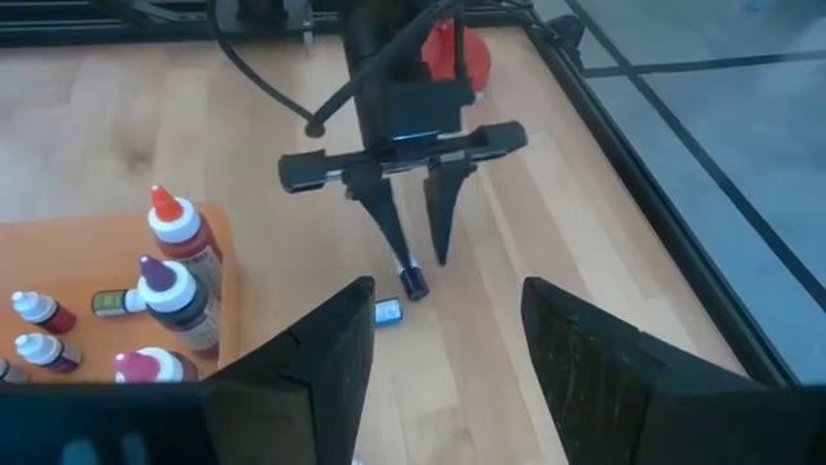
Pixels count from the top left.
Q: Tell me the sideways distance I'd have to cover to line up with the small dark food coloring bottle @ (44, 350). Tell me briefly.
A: 9.9 inches left, more or less.
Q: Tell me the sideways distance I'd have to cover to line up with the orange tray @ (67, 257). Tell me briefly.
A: 10.7 inches left, more or less.
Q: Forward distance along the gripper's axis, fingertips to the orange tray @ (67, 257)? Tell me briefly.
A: 7.5 inches forward.
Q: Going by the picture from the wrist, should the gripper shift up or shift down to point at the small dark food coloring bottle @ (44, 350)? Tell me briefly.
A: Should be down.
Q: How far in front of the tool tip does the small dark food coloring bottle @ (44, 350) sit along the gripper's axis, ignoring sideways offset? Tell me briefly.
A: Roughly 5.1 inches ahead of the tips.
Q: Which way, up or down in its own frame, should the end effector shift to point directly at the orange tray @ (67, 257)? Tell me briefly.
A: Move down.
